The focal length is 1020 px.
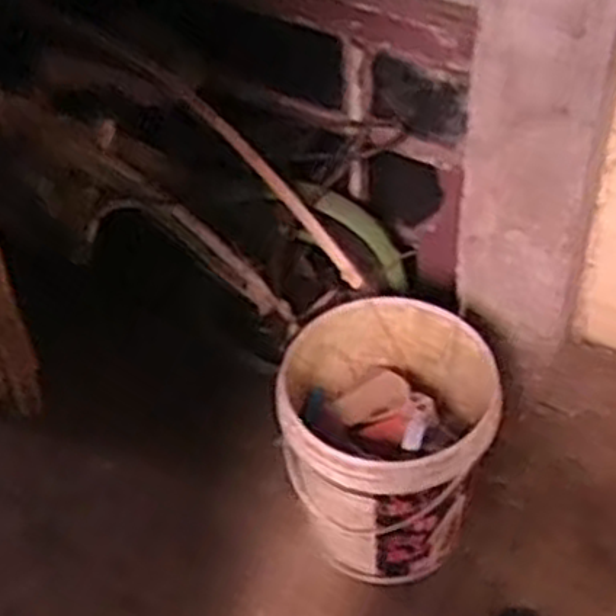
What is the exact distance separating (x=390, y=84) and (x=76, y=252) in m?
0.62

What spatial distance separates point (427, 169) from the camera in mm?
1679

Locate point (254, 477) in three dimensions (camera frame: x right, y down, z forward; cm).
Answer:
(-9.5, 30.5, 182.6)

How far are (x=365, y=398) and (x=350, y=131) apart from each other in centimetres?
43.7

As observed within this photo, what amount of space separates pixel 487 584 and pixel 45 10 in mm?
1144

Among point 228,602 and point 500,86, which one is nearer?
point 500,86

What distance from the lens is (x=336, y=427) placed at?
1497mm

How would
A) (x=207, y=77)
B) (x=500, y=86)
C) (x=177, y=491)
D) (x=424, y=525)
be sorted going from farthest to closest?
(x=177, y=491) > (x=207, y=77) > (x=424, y=525) > (x=500, y=86)

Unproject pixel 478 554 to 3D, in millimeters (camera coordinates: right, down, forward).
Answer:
(290, 419, 1687)

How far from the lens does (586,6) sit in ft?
4.00

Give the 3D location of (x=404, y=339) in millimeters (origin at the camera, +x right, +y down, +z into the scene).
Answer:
(149, 49, 1562)

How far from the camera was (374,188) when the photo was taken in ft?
5.62

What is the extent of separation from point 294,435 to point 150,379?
1.899 feet

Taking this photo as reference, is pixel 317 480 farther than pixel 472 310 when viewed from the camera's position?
No

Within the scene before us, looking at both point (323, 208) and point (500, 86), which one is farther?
point (323, 208)

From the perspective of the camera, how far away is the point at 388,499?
1.41 m

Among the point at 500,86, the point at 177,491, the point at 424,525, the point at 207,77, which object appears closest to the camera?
the point at 500,86

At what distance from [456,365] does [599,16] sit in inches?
22.10

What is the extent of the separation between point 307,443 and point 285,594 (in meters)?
0.36

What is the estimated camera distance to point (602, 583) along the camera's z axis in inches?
62.87

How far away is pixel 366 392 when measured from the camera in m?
1.50

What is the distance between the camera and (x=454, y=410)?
1.62 m

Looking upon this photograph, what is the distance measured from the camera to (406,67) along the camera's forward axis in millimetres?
1547
